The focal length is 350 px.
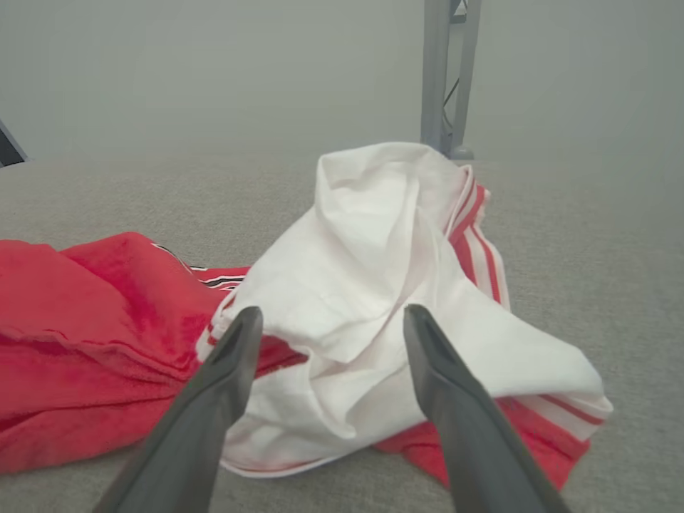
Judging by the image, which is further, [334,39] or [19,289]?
[334,39]

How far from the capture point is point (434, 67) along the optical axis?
1.807 ft

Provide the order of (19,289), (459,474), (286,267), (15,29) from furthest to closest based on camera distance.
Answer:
(15,29) → (19,289) → (286,267) → (459,474)

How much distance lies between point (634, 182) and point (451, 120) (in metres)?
0.360

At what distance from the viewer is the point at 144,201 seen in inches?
12.90

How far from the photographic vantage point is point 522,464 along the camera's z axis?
59mm

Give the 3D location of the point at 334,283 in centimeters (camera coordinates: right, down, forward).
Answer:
(-0.3, 1.0, 12.8)

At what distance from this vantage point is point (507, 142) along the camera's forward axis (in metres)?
0.595

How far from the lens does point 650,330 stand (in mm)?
174

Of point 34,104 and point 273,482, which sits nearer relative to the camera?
point 273,482

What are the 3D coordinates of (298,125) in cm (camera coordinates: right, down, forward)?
(-8.0, -23.5, 65.3)

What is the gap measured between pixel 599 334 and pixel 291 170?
0.912 ft

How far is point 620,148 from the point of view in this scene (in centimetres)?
54.8

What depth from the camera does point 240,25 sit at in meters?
0.568

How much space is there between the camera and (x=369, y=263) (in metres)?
0.131

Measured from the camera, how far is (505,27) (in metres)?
0.498

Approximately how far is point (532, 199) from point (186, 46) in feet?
2.008

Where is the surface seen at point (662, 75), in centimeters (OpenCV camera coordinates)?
(42.1, -23.7, 47.6)

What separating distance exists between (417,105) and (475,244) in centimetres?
46.2

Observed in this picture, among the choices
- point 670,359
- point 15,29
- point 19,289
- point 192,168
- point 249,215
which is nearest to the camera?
point 670,359

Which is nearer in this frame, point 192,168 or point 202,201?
point 202,201

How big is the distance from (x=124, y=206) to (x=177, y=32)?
42.9 centimetres

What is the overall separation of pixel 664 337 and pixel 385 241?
153 mm
